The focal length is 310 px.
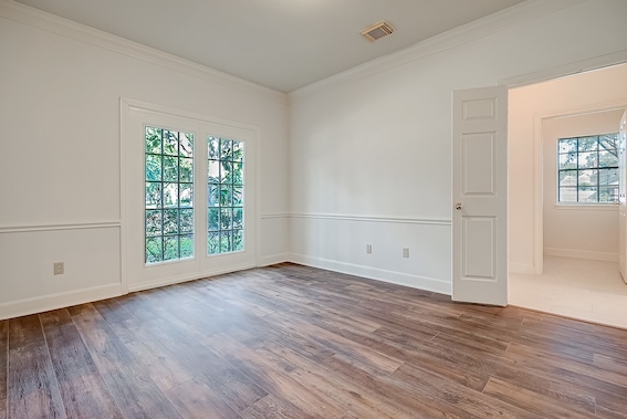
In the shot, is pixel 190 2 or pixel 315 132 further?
pixel 315 132

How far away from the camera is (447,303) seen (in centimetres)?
307

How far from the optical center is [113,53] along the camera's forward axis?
3392 mm

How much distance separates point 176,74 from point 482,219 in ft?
12.8

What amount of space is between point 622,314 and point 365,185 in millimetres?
2804

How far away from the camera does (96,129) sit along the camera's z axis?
3.28m

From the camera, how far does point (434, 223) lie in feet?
11.5

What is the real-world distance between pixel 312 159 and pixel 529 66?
2.90 meters

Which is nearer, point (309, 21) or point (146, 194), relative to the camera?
point (309, 21)

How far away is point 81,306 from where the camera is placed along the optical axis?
3.06 m

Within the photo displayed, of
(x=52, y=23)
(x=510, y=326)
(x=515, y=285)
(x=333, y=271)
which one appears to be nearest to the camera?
(x=510, y=326)

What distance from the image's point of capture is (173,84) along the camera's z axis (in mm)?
3870

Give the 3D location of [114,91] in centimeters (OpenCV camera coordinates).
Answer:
(-217, -129, 341)

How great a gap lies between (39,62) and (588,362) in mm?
5047

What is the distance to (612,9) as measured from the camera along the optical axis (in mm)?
2496

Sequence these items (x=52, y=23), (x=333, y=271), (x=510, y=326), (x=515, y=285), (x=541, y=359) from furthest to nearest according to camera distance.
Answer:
(x=333, y=271), (x=515, y=285), (x=52, y=23), (x=510, y=326), (x=541, y=359)

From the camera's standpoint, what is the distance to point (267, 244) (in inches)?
196

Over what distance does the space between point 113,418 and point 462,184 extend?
3210mm

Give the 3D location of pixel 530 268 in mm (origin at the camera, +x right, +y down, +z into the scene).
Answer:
(3026, 819, 4278)

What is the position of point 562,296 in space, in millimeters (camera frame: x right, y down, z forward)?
(2631, 924, 3234)

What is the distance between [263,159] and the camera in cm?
492

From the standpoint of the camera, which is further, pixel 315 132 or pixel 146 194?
pixel 315 132

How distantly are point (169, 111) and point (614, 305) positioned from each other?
5.19m
